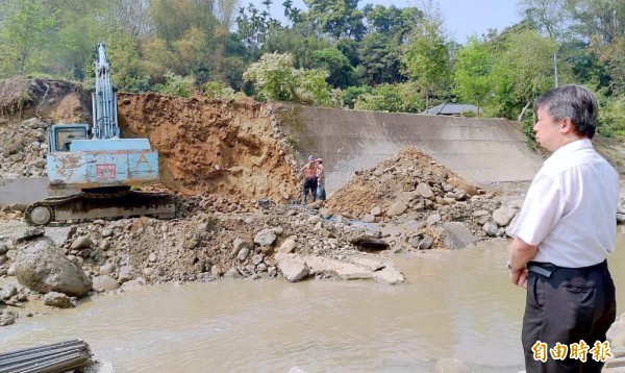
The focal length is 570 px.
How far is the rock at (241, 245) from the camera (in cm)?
898.4
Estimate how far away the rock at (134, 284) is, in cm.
822.7
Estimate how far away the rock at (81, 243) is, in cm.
887.5
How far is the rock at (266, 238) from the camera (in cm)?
914.8
